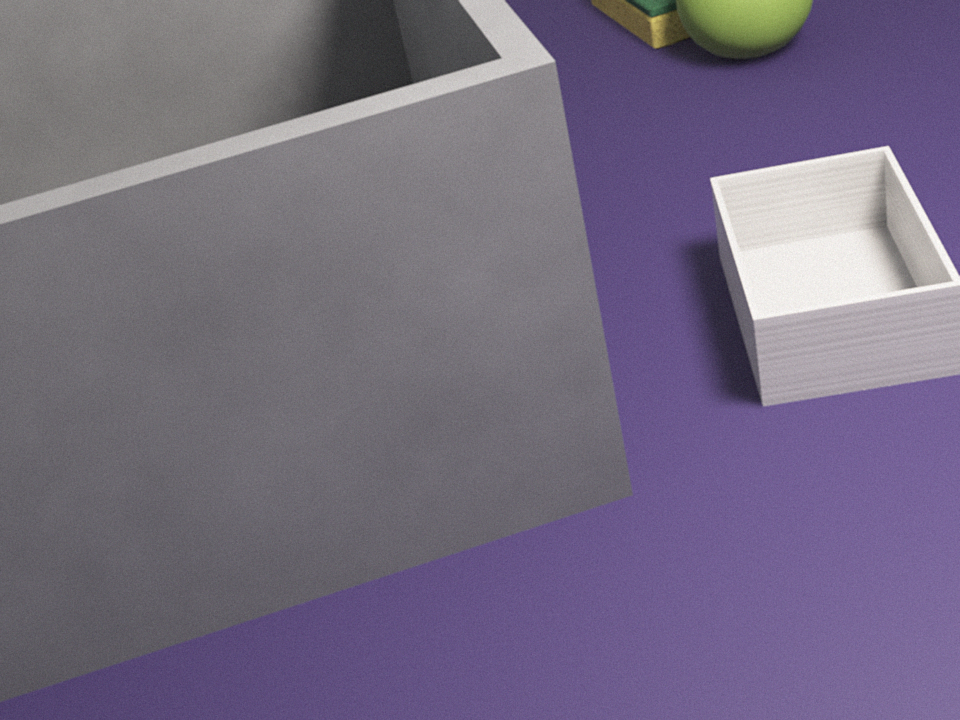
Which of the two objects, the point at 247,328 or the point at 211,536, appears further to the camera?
the point at 211,536

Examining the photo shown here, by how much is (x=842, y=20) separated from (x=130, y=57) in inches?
15.76

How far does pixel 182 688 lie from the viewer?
49.0 centimetres

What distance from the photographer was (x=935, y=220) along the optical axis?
24.89 inches

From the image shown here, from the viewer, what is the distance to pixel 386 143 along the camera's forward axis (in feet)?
1.409

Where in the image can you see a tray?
(830, 258)

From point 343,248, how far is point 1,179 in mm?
284

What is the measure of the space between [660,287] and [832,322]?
0.115 meters

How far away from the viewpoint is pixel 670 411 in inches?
22.04

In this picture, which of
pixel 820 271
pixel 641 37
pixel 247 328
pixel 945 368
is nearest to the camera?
pixel 247 328

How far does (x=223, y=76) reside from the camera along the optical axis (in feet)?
2.174

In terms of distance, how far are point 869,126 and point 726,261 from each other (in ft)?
0.503

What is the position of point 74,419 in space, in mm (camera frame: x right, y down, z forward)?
(-126, 18, 452)

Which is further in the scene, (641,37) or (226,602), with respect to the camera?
(641,37)

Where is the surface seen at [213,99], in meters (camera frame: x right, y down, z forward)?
(-0.122, -0.119, 0.667)

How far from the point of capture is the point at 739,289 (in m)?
0.568

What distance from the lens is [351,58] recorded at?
2.209 ft

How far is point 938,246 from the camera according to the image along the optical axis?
0.544 m
